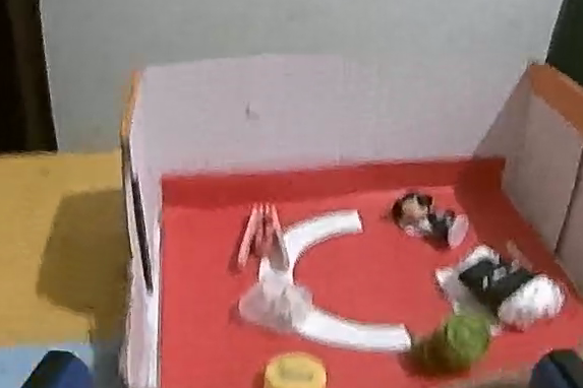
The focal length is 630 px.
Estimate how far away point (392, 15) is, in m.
1.347
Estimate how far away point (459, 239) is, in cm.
41.3
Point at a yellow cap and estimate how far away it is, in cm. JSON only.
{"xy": [294, 381], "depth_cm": 28.1}
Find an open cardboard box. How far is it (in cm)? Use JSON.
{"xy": [574, 155], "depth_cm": 38.1}
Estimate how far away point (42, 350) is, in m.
0.312
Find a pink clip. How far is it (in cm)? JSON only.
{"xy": [258, 234], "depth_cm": 39.6}
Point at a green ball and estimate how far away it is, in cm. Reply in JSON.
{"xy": [452, 343], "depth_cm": 29.0}
